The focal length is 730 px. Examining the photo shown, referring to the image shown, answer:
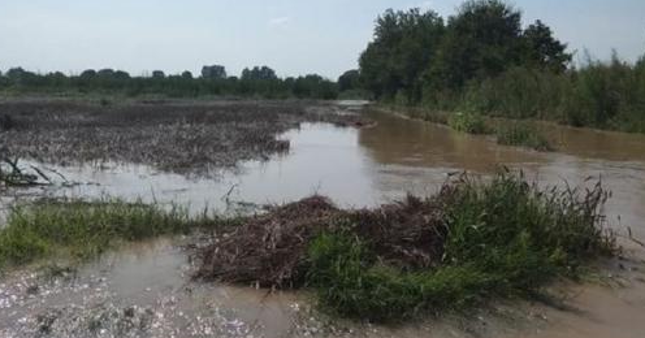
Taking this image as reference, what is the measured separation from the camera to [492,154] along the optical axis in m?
16.6

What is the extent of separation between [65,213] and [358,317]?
11.5ft

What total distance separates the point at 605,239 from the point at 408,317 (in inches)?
104

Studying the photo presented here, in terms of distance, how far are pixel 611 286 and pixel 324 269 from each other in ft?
7.80

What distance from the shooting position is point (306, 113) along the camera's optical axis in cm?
3915

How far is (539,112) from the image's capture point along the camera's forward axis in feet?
103

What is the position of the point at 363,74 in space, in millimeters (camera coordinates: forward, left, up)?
(66273, -3735, 8593)

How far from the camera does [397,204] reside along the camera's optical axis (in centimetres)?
637

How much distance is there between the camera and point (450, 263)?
5.57 meters

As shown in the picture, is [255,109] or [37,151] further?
[255,109]

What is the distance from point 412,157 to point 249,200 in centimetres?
715

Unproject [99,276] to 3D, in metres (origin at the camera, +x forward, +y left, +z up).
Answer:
(5.46, 1.66, -0.80)

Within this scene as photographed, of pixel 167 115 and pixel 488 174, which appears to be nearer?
pixel 488 174

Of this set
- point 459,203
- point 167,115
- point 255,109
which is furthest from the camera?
point 255,109

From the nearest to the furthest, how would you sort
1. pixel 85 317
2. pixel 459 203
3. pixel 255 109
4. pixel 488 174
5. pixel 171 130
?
pixel 85 317, pixel 459 203, pixel 488 174, pixel 171 130, pixel 255 109

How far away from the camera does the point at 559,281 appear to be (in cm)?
580

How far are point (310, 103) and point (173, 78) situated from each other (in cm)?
2212

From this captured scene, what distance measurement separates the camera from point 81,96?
180ft

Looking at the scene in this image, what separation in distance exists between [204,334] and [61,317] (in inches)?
36.6

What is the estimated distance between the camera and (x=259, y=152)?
1556 centimetres

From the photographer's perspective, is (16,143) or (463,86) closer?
(16,143)

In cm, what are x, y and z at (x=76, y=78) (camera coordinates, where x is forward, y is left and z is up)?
(6799, 2296, 843)

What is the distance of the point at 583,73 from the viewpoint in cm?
2761
